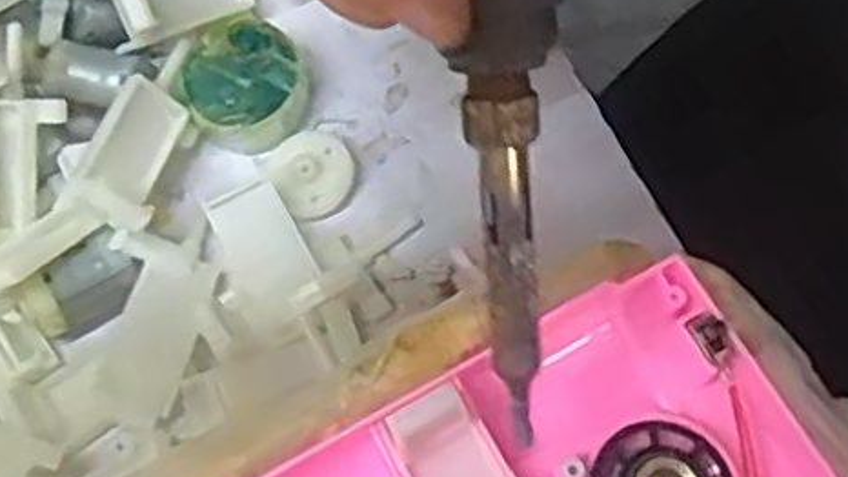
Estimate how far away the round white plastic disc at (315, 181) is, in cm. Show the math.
Edges: (290, 137), (340, 209)
Actual size ~ 2.3 cm
Size in pixels = sqrt((340 - 290)**2 + (209 - 137)**2) = 88 px
Focal length ~ 1090 px
Depth = focal length * actual size / size in pixels = 1090 * 2.3 / 88 = 28.5 cm
